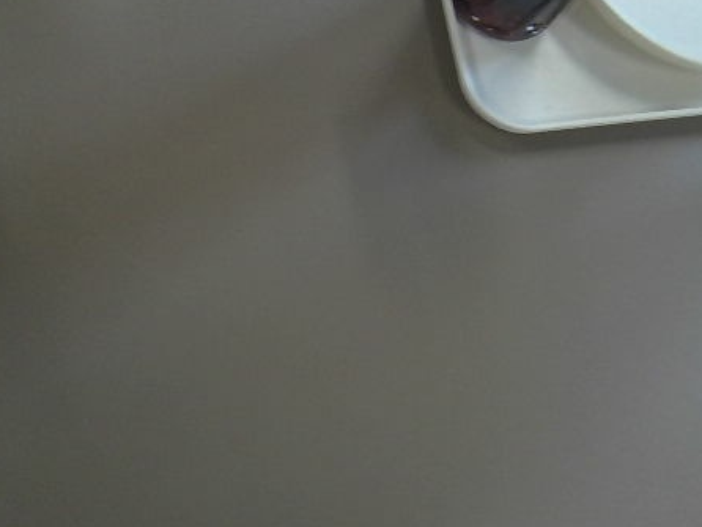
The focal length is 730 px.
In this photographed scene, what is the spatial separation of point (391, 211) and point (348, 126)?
5.1 cm

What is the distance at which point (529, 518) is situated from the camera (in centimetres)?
36.6

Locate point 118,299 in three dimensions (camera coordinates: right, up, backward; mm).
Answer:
(-110, -17, -348)

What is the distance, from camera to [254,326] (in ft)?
1.175

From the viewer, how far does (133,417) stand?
0.338 meters

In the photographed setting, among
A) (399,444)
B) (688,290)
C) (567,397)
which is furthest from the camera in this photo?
(688,290)

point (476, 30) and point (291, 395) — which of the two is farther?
point (476, 30)

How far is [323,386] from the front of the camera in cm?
35.9

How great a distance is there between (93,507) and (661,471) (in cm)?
28.9

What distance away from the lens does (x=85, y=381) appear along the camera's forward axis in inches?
13.27

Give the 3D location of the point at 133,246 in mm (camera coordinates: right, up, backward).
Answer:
(-105, 8, -355)

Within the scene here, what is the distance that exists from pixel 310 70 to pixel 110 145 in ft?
0.363

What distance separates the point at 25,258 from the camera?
34.4cm

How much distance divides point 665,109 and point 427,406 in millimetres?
229

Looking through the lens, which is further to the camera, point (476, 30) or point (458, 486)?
point (476, 30)

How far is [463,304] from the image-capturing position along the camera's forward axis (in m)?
0.383

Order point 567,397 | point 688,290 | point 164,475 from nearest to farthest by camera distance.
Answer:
point 164,475
point 567,397
point 688,290

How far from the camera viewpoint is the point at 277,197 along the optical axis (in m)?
0.375

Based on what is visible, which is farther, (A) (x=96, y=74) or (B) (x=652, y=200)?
(B) (x=652, y=200)

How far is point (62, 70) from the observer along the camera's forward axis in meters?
0.367

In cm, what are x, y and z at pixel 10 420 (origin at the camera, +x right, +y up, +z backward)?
(-15.3, -7.1, -32.7)

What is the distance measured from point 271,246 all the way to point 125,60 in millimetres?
119

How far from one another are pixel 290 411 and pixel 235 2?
21.6cm
